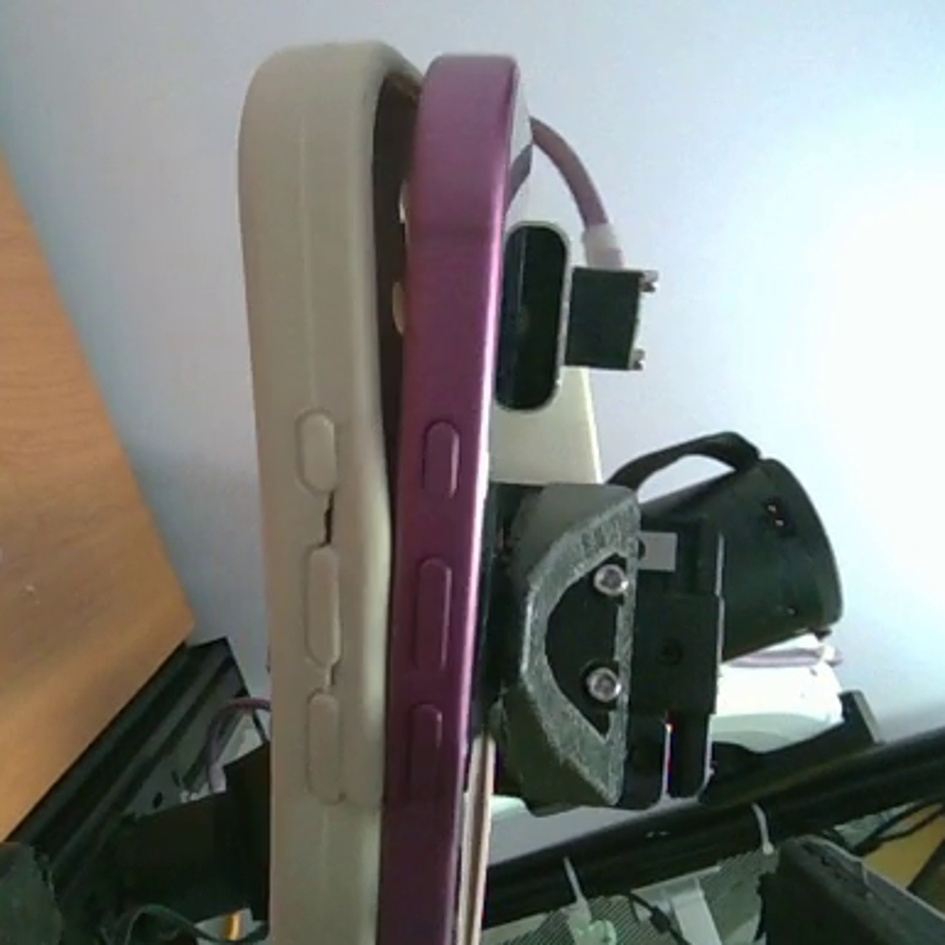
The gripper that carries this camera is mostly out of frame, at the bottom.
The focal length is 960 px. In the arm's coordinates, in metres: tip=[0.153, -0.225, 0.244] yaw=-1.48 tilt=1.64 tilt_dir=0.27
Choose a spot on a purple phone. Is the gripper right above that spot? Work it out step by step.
Purple phone: at (470, 128)
Where the gripper would land: (403, 903)
Gap right in the picture ≈ -0.064 m (measured in the arm's xy plane; from this camera angle, the point appears right of the landing spot)
Gap up in the picture ≈ 0.000 m
Picture right, in the arm's axes = (cos(yaw), sin(yaw)) = (cos(-1.48), sin(-1.48)) = (0.091, -0.996)
Picture up, in the arm's axes = (-sin(yaw), cos(yaw)) = (0.996, 0.091)
Move = gap right × picture right + gap up × picture up = -0.064 × (0.091, -0.996) + 0.000 × (0.996, 0.091) = (-0.006, 0.064) m
New position = tip + move = (0.153, -0.225) + (-0.006, 0.064) = (0.147, -0.161) m
Length of the move = √((-0.006)² + 0.064²) = 0.064 m
Lined up (within 0.02 m)? 0.064 ≥ 0.02, so no
